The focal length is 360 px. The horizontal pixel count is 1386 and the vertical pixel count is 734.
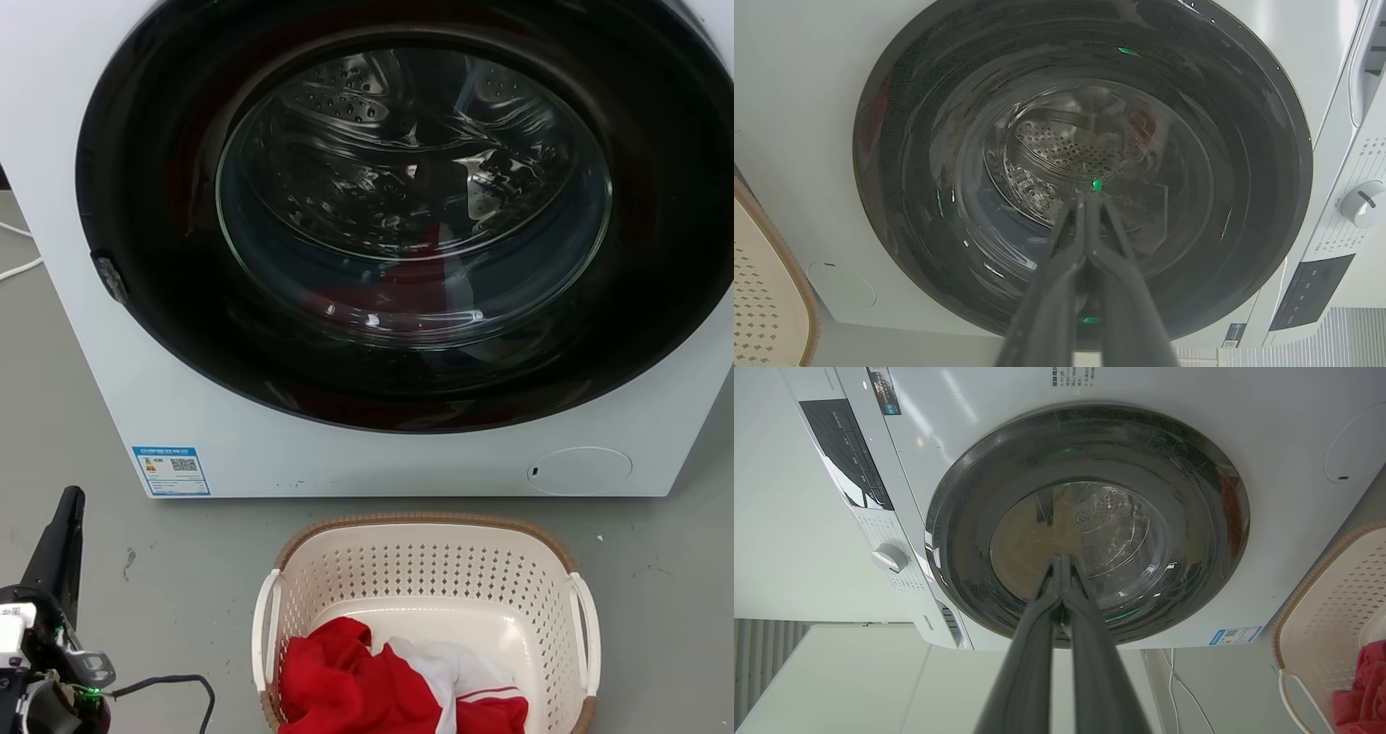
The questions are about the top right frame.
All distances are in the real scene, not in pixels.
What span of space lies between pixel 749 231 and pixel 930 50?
0.279 meters

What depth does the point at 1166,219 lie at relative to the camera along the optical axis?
462mm

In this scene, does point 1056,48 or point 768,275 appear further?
point 768,275

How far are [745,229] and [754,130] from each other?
5.10 inches

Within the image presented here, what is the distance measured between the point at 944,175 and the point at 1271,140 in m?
0.348

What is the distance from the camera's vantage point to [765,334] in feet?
1.522

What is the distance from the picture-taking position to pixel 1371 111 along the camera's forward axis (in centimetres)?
35.8

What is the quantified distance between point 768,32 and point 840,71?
0.265 feet

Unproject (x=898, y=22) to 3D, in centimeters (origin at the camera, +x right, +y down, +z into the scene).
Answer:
(-15.1, -15.2, 34.8)

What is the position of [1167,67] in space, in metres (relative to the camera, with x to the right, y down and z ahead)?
(0.095, -0.103, 0.311)

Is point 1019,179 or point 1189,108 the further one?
point 1019,179

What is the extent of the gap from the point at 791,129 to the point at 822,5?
163 millimetres

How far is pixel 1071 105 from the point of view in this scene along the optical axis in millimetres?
389

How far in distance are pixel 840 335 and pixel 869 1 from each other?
2.017 feet

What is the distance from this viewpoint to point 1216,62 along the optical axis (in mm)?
296

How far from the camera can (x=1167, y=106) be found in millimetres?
349

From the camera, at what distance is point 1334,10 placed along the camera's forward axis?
0.292 m

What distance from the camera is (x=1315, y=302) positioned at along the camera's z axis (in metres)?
0.537

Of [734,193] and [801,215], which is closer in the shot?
[734,193]

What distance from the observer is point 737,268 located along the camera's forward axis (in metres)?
0.432

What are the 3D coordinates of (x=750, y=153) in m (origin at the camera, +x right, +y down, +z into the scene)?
(-0.388, -0.038, 0.473)
